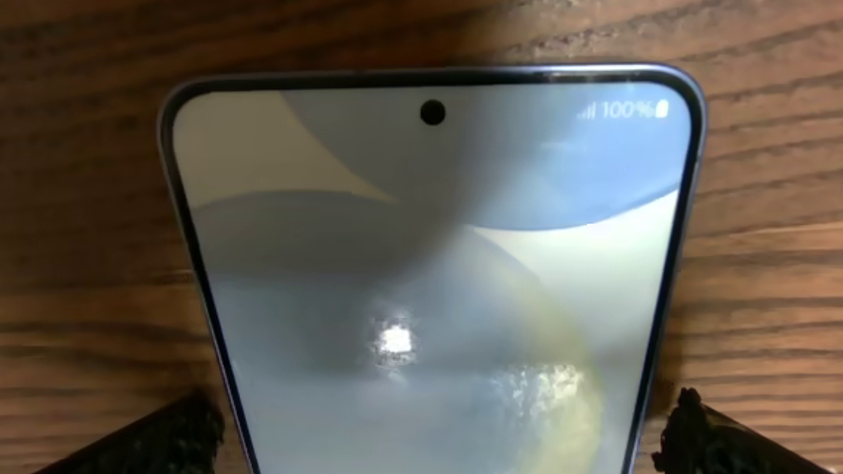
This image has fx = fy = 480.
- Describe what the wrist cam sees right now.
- A smartphone lies face up on a wooden surface with visible grain, its screen lit and showing a pale wallpaper of overlapping curved shapes. Light reflects off the glass, and dark gripper tips are visible at the lower left and lower right.
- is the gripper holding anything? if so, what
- Nothing clearly gripped; fingers are on either side of the phone
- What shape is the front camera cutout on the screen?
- Round
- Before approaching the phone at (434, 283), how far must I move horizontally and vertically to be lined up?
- Left 0.1 cm, up 3.3 cm
